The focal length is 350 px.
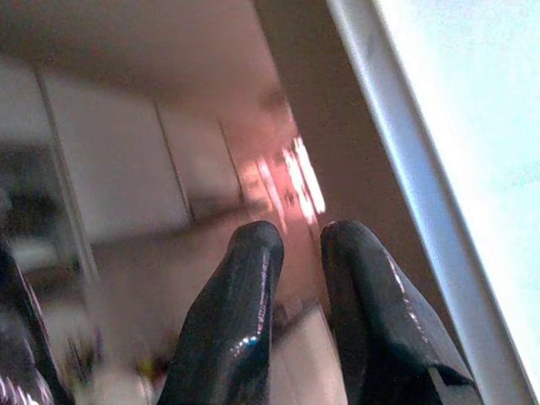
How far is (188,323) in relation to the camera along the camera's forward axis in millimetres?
65

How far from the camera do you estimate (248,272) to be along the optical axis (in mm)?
69

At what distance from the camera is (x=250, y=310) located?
0.062m

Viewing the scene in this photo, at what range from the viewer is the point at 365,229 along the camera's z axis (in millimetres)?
86

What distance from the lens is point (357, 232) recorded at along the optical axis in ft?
0.273

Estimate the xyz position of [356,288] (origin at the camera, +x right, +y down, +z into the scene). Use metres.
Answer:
(0.017, 0.017, 0.068)

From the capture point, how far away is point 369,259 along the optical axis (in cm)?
7.3

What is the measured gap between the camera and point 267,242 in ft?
0.254

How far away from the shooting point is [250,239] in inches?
3.11

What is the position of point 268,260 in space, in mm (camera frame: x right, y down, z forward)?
(0, 12, 73)

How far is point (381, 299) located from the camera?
65 millimetres
